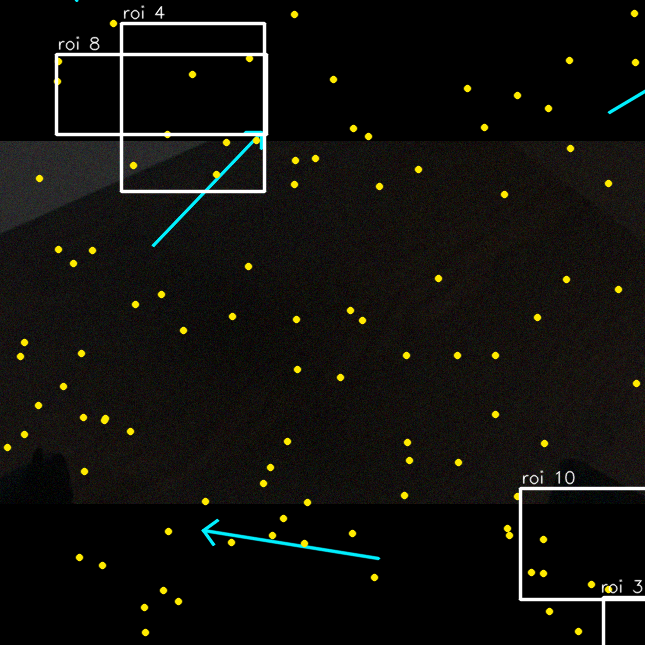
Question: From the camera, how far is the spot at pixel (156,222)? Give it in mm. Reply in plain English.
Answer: 533 millimetres from the camera.

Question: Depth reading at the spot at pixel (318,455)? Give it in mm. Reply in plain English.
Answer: Roughly 411 millimetres.

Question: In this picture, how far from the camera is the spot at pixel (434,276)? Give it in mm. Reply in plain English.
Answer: Approximately 512 millimetres.

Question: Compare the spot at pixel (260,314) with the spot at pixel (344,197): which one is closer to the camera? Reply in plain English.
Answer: It looks like the spot at pixel (260,314) is nearer.

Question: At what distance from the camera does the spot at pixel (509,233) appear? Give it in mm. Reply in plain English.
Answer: The camera is 547 millimetres from the spot at pixel (509,233).

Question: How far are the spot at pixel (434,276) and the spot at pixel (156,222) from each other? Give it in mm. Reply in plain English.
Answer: Just about 307 millimetres.

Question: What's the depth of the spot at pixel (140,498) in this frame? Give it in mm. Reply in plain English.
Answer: The spot at pixel (140,498) sits about 388 millimetres away.

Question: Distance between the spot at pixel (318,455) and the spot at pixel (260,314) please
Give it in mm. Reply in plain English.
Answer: Somewhere around 150 millimetres.

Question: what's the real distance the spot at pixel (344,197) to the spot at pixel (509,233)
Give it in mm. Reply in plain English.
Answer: Roughly 189 millimetres.

